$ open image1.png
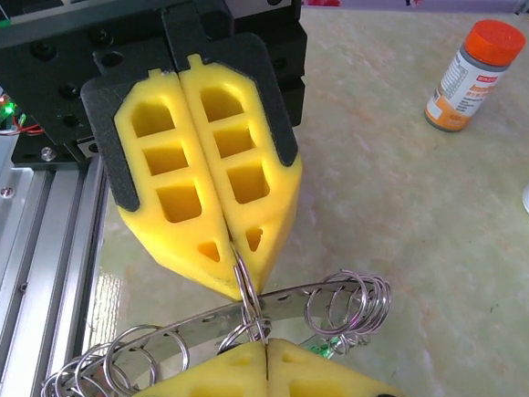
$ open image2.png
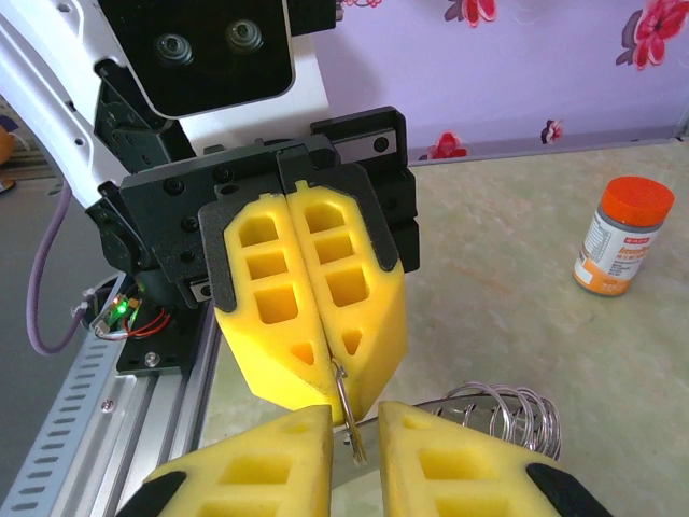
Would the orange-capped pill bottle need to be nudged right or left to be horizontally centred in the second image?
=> Left
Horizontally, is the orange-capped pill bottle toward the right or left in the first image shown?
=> Right
